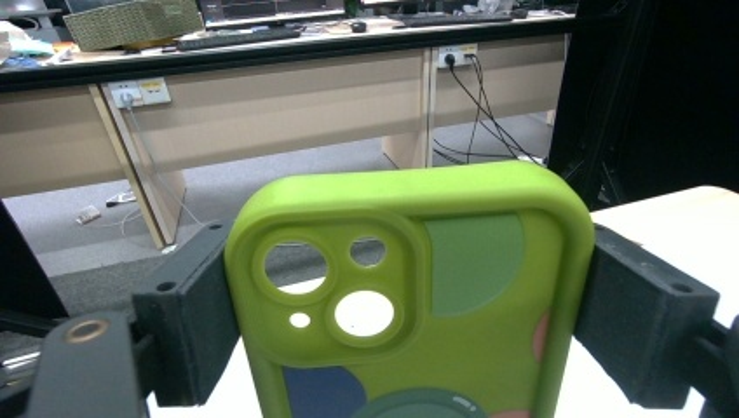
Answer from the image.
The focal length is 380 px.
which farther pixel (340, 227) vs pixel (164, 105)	pixel (164, 105)
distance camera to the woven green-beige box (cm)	130
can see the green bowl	no
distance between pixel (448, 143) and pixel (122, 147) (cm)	163
